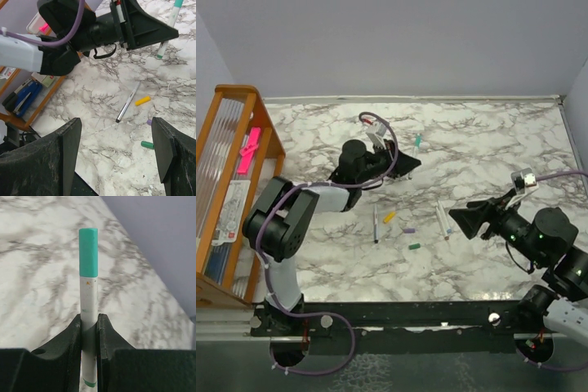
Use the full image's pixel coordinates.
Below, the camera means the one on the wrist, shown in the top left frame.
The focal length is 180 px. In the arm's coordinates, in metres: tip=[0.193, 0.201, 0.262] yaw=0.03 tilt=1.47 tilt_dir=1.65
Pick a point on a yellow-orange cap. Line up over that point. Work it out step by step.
Yellow-orange cap: at (142, 100)
Spot straight below the gripper: (182, 172)
Error right in the picture: about -0.064 m
Error up in the picture: about 0.176 m
Picture right, in the arm's axes = (cos(yaw), sin(yaw)) = (cos(0.03), sin(0.03)) = (1.000, 0.030)
Picture up, in the arm's axes = (-sin(yaw), cos(yaw)) = (-0.030, 1.000)
Move = error right * picture right + error up * picture up = -0.064 * (1.000, 0.030) + 0.176 * (-0.030, 1.000) = (-0.069, 0.174) m
Target = tip + move = (0.193, 0.201) + (-0.069, 0.174) = (0.124, 0.375) m
Length of the move = sqrt((-0.069)^2 + 0.174^2) = 0.187 m
Lined up before moving (within 0.02 m)? 0.187 >= 0.02, so no
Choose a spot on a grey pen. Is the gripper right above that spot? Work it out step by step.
Grey pen: at (128, 102)
Spot straight below the gripper: (182, 172)
Error right in the picture: about -0.104 m
Error up in the picture: about 0.184 m
Picture right, in the arm's axes = (cos(yaw), sin(yaw)) = (cos(0.03), sin(0.03)) = (1.000, 0.030)
Picture up, in the arm's axes = (-sin(yaw), cos(yaw)) = (-0.030, 1.000)
Move = error right * picture right + error up * picture up = -0.104 * (1.000, 0.030) + 0.184 * (-0.030, 1.000) = (-0.110, 0.181) m
Target = tip + move = (0.193, 0.201) + (-0.110, 0.181) = (0.083, 0.382) m
Length of the move = sqrt((-0.110)^2 + 0.181^2) = 0.212 m
Lined up (within 0.02 m)? 0.212 >= 0.02, so no
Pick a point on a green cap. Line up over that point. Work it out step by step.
Green cap: at (147, 144)
Spot straight below the gripper: (182, 172)
Error right in the picture: about -0.063 m
Error up in the picture: about 0.063 m
Picture right, in the arm's axes = (cos(yaw), sin(yaw)) = (cos(0.03), sin(0.03)) = (1.000, 0.030)
Picture up, in the arm's axes = (-sin(yaw), cos(yaw)) = (-0.030, 1.000)
Move = error right * picture right + error up * picture up = -0.063 * (1.000, 0.030) + 0.063 * (-0.030, 1.000) = (-0.065, 0.061) m
Target = tip + move = (0.193, 0.201) + (-0.065, 0.061) = (0.128, 0.262) m
Length of the move = sqrt((-0.065)^2 + 0.061^2) = 0.089 m
Lined up before moving (within 0.02 m)? 0.089 >= 0.02, so no
